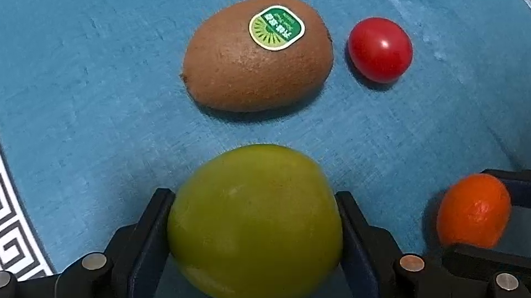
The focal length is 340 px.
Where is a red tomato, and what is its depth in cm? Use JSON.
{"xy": [378, 48], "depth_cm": 14.7}
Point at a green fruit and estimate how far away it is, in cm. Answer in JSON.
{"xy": [254, 221], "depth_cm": 8.4}
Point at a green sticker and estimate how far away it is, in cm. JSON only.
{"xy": [277, 28], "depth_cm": 12.6}
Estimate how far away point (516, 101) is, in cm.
17.8
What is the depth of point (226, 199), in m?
0.087
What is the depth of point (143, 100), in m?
0.147
